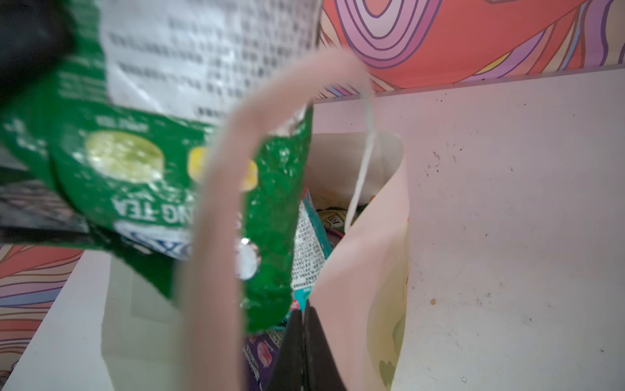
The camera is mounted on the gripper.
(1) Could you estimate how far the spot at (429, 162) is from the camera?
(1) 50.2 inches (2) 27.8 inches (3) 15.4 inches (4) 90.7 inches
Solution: 3
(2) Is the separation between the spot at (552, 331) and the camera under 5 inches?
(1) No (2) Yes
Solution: 1
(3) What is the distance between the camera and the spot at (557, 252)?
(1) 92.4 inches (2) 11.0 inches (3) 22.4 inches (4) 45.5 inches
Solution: 2
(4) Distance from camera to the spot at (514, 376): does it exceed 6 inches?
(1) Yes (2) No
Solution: 1
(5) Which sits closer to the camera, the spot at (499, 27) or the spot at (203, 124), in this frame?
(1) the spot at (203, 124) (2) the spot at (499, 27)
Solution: 1
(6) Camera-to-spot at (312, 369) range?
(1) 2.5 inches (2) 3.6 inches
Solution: 1
